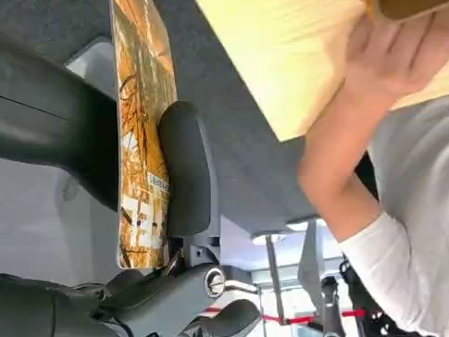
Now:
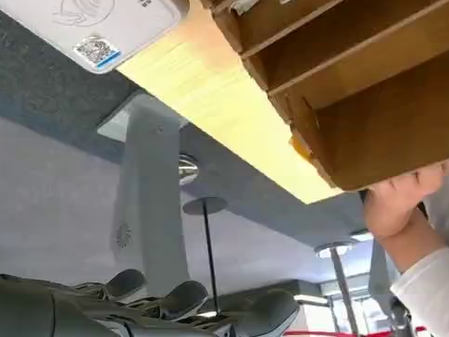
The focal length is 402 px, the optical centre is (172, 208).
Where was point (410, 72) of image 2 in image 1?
out of view
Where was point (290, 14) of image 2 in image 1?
out of view
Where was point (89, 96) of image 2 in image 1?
[45, 37]
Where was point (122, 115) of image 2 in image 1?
[79, 63]
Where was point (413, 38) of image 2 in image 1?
out of view
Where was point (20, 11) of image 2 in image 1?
out of view
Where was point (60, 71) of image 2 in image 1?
[16, 1]
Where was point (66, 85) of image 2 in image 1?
[21, 19]
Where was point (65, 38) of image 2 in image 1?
out of view
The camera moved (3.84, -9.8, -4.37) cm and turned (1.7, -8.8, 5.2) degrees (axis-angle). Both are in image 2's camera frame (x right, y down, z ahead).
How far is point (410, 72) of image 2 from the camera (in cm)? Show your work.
Match in image 1: out of view, so can't triangulate
Depth ≈ 23.3 cm
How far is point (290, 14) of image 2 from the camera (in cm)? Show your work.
Match in image 1: out of view, so can't triangulate
Depth ≈ 18.0 cm
